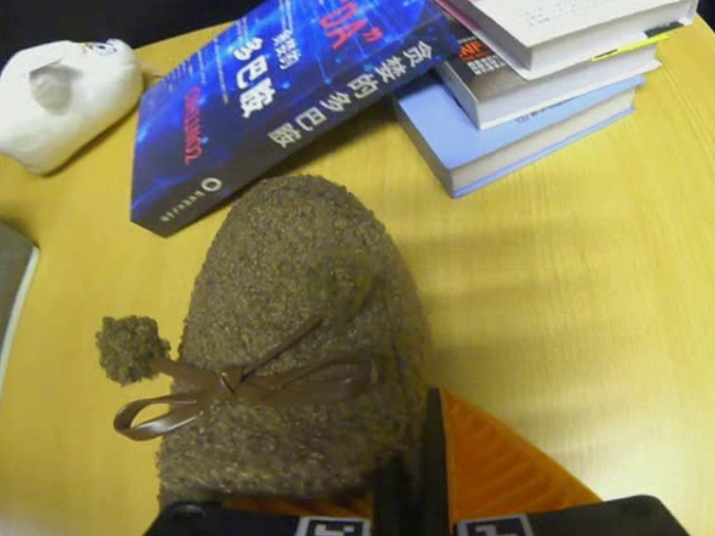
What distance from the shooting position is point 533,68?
0.811 feet

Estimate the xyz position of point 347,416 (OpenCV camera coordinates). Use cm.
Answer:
(-0.3, 4.3, 11.4)

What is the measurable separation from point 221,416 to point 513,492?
0.073 metres

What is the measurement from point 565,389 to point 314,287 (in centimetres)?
16.8

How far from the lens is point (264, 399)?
11.7cm

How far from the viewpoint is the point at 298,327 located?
0.432ft

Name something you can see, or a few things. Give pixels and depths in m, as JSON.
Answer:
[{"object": "fuzzy brown shoe", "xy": [297, 331], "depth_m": 0.131}, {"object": "wooden table", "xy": [677, 303], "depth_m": 0.231}, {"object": "dark blue book", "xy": [284, 88], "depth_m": 0.289}, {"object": "white plush toy", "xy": [60, 101], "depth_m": 0.366}]

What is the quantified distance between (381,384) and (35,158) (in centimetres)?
48.0

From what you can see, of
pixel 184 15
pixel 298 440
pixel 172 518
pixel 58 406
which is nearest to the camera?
pixel 172 518

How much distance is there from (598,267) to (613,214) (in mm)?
46

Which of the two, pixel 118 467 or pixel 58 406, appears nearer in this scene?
pixel 118 467

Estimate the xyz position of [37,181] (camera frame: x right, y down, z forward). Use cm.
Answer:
(-38.5, -9.9, 45.7)

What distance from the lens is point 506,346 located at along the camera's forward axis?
253 millimetres

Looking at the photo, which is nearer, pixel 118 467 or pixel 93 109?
pixel 118 467

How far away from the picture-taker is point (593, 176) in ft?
0.936

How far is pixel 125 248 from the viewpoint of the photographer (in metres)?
0.367

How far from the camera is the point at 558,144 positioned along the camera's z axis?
299 mm

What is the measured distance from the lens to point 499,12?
248 millimetres
